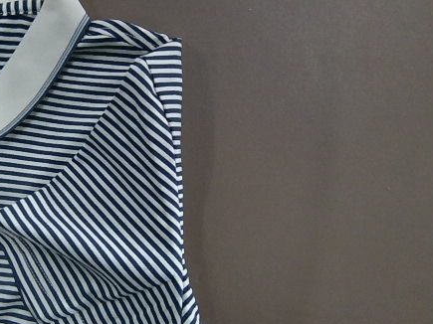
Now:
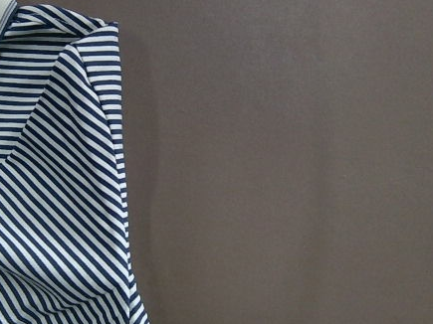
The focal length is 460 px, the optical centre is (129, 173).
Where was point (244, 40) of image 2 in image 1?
[298, 58]
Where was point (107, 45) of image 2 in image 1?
[172, 59]
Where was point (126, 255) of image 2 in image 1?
[181, 251]
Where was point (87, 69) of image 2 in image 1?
[154, 80]
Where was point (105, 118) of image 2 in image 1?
[167, 125]
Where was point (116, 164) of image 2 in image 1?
[176, 167]
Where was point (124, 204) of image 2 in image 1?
[181, 204]
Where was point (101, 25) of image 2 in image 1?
[165, 40]
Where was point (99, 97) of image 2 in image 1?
[163, 106]
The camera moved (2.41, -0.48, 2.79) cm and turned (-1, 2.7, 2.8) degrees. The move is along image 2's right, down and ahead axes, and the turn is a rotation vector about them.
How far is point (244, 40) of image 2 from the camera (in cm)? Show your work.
Match in image 1: (298, 58)
Lens distortion: small
Corrected for the turn = (298, 58) rotated by (1, -2.7, -2.8) degrees = (269, 44)
Parallax in x = 269 - 244 = 25 px
Pixels from centre = 269 - 129 = 140 px
Depth = (focal length * move right - pixels from centre * move ahead) / parallax = (460 * 2.41 - 140 * 2.79) / 25 = (1108.6 - 390.6) / 25 = 718 / 25 = 28.7 cm
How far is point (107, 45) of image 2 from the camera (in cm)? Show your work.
Match in image 1: (172, 59)
Lens distortion: small
Corrected for the turn = (172, 59) rotated by (1, -2.7, -2.8) degrees = (145, 49)
Parallax in x = 145 - 107 = 38 px
Pixels from centre = 145 - 129 = 16 px
Depth = (focal length * move right - pixels from centre * move ahead) / parallax = (460 * 2.41 - 16 * 2.79) / 38 = (1108.6 - 44.64) / 38 = 1063.96 / 38 = 28.0 cm
